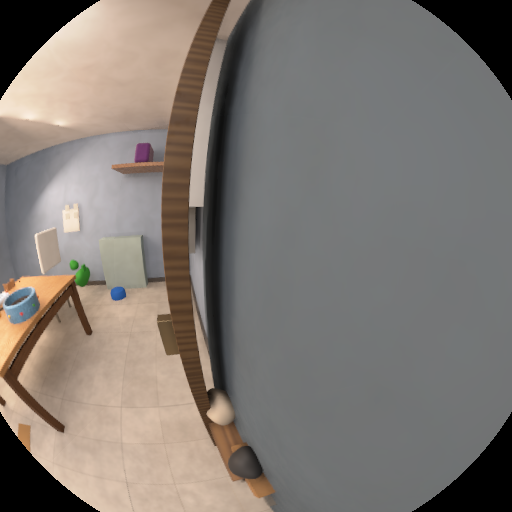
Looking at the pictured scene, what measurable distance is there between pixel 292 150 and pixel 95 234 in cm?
336.5

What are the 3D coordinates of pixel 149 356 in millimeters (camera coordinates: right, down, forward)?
(-1024, 966, 1339)

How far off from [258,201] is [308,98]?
139 mm

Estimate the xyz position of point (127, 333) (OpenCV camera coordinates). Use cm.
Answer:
(-144.5, 87.2, 154.2)

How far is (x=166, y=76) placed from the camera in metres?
0.890

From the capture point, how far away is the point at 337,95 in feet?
0.289

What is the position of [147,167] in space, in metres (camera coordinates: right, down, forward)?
(-1.439, -1.174, 1.896)

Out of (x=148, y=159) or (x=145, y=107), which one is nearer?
(x=145, y=107)

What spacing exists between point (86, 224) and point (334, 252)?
347.5 cm

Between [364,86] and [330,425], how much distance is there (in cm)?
27.6

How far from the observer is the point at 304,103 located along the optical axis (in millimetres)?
122

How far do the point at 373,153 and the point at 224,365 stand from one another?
2.094ft

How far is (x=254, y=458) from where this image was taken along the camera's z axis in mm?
306

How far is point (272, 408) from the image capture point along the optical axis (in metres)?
0.214

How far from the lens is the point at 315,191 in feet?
0.428

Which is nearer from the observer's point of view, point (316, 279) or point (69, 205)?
point (316, 279)

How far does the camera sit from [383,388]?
7.2 cm

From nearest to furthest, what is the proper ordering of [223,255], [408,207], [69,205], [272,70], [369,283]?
[408,207], [369,283], [272,70], [223,255], [69,205]

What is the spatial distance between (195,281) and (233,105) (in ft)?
7.104

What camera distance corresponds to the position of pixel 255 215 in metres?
0.235

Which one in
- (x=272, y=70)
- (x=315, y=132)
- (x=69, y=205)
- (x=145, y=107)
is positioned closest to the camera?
(x=315, y=132)

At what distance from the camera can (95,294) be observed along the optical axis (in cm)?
206.4
